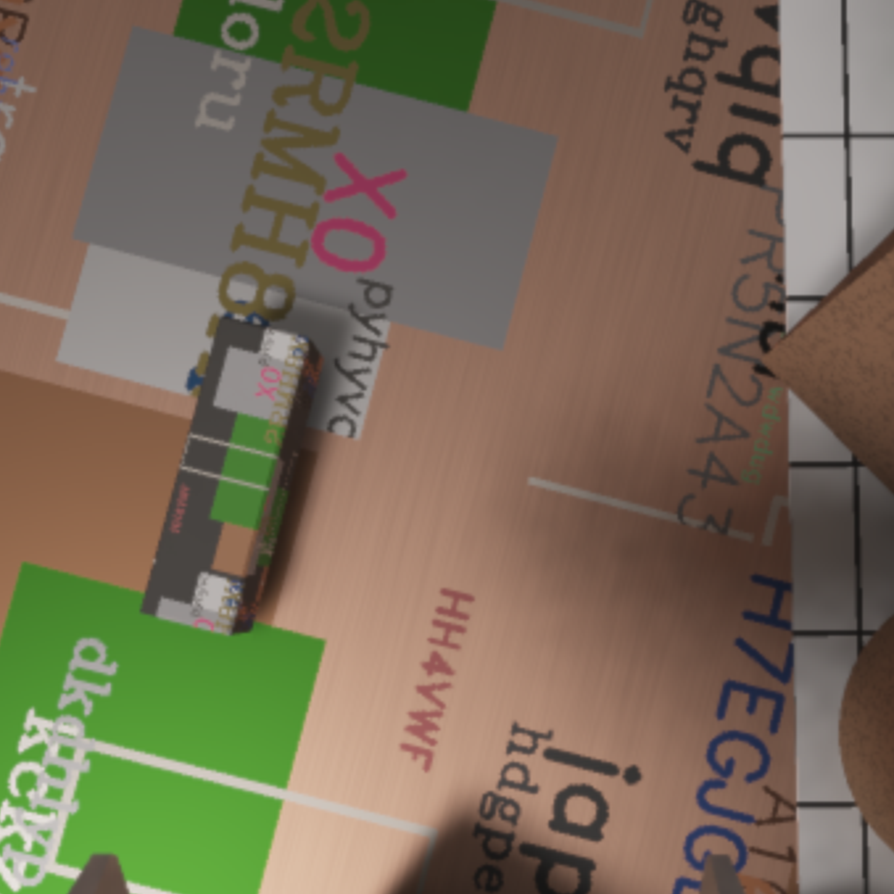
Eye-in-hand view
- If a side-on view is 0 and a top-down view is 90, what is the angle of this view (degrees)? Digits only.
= 81
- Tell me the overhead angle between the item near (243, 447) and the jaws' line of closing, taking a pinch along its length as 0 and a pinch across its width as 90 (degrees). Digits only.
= 76
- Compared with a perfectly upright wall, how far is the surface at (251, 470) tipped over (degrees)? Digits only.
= 90
